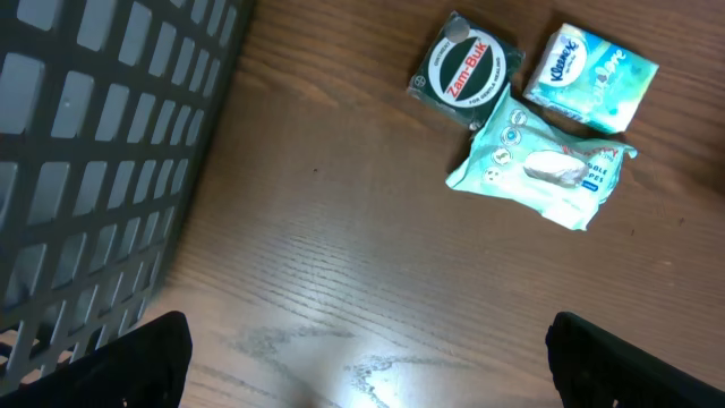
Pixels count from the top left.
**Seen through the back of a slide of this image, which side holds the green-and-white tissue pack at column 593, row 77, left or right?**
left

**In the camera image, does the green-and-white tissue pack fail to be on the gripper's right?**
no

